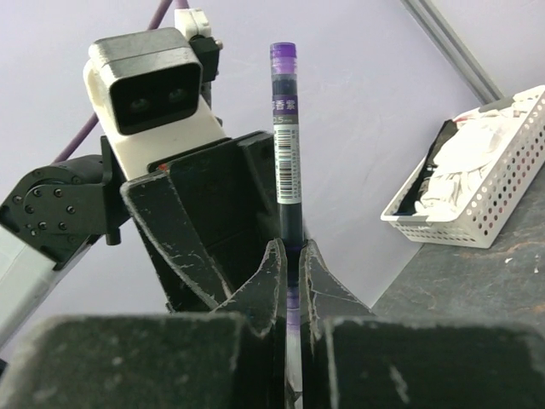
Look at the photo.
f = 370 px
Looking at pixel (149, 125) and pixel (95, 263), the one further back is pixel (95, 263).
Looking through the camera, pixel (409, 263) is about sixty-six centimetres away.
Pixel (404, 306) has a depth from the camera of fifty-nine centimetres.
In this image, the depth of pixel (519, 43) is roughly sixty-one centimetres.
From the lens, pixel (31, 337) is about three centimetres away.
